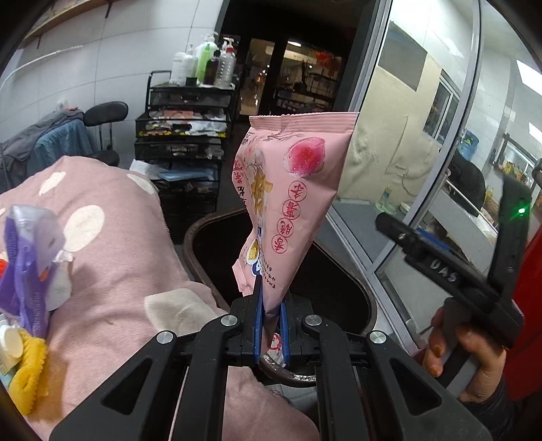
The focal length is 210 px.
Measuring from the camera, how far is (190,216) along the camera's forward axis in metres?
0.87

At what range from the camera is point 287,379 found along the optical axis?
17.9cm

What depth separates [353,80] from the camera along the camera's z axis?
1117 mm

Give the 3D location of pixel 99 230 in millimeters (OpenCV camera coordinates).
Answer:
(-202, 3, 182)

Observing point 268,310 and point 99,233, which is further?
point 99,233

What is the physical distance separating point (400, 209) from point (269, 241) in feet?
8.23

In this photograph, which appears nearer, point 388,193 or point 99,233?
point 99,233

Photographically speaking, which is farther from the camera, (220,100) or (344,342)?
(220,100)

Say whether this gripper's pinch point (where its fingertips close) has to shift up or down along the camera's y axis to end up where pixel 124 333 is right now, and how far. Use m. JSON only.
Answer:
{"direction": "down", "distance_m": 0.045}

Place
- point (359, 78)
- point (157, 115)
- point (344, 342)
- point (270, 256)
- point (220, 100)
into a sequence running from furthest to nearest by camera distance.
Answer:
1. point (359, 78)
2. point (220, 100)
3. point (157, 115)
4. point (270, 256)
5. point (344, 342)

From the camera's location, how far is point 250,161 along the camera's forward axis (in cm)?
10.7

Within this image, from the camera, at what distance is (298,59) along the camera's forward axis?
316.2 cm

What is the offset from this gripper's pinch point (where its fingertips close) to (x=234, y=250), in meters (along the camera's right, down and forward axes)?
(-0.074, 0.010, 0.282)

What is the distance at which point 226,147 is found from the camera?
0.68 meters

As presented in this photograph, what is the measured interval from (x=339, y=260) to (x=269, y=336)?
26.5 centimetres

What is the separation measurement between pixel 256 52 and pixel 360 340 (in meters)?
4.43

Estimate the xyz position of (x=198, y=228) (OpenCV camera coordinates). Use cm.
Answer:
(-11.5, 0.2, 31.3)

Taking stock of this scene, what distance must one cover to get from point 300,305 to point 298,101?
4.38 meters

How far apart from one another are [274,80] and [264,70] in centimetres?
30.9

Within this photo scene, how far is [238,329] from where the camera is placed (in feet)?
0.24

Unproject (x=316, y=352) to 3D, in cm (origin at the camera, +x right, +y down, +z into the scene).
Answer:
(1.6, 4.4, 6.4)

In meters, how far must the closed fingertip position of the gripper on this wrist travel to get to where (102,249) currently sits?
0.18

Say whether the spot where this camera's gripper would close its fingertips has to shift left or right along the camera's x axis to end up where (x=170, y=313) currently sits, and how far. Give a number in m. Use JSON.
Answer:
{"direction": "left", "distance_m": 0.082}

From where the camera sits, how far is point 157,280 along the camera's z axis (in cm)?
18.6

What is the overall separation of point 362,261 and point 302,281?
1.03 m

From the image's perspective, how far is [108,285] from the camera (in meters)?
0.14

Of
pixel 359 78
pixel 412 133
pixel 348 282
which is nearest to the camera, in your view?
pixel 348 282
